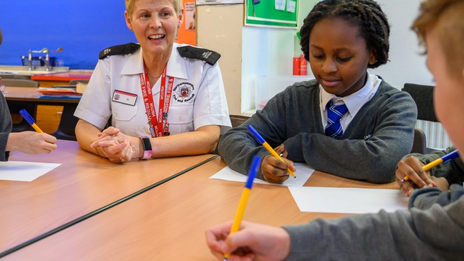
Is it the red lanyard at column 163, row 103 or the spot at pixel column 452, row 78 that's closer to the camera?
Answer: spot at pixel column 452, row 78
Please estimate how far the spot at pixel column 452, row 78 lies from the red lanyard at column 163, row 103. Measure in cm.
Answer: 138.4
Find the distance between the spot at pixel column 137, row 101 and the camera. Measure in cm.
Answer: 270.3
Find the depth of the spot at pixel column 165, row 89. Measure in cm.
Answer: 270.4
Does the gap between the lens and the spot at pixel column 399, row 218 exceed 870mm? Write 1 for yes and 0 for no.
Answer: 1
